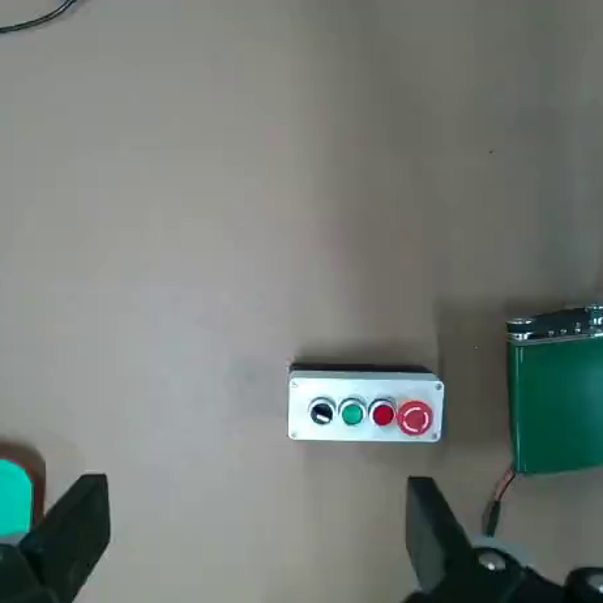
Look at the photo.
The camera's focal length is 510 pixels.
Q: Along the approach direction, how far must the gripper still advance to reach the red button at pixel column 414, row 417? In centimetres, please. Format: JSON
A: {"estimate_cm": 37.6}
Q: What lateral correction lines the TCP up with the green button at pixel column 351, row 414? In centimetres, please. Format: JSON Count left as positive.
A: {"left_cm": -7.1}
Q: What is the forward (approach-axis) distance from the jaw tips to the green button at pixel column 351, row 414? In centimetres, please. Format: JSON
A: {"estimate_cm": 38.4}
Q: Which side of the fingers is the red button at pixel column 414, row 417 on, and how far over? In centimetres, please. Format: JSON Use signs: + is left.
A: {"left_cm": -13.7}
